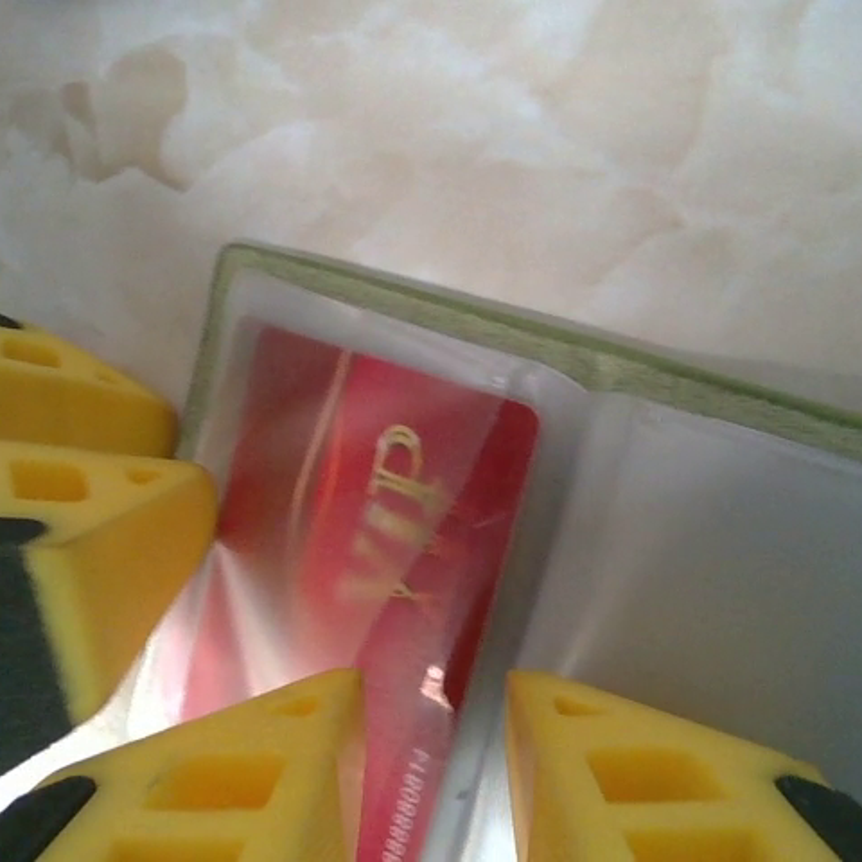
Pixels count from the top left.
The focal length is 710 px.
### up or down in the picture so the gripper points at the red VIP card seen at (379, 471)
up

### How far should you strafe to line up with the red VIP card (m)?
left: 0.009 m

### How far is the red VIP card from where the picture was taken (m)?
0.110 m

